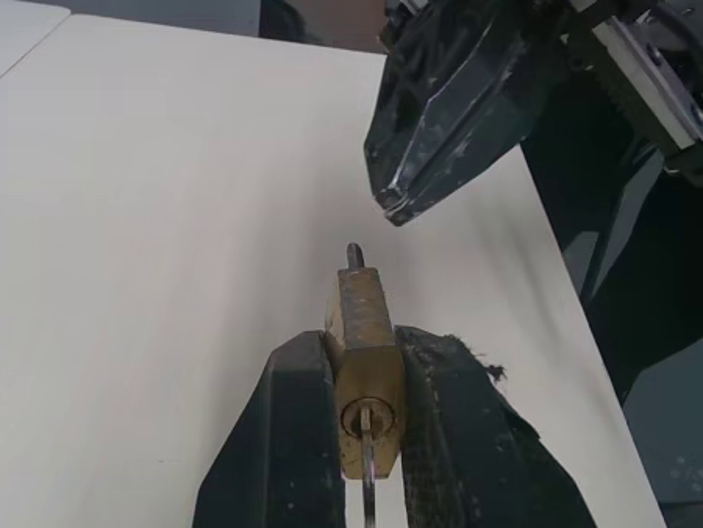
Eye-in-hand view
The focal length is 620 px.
In three-dimensional space, how far apart are the point at (502,410) and the brass padlock at (364,308), in inches? -> approx. 1.2 inches
In three-dimensional space, how far apart are the point at (281,463) and the point at (178,466), in inches? -> approx. 7.0 inches
In three-dimensional space, how far apart are the point at (491,199) and the point at (566,488), in inches? -> approx. 13.4 inches
In three-dimensional space, how far apart are the point at (617,447) and the point at (506,439), in inches? -> approx. 8.9 inches
Guess how far the point at (566,488) is from the lens. Report lengths in inches. -> approx. 2.6 inches
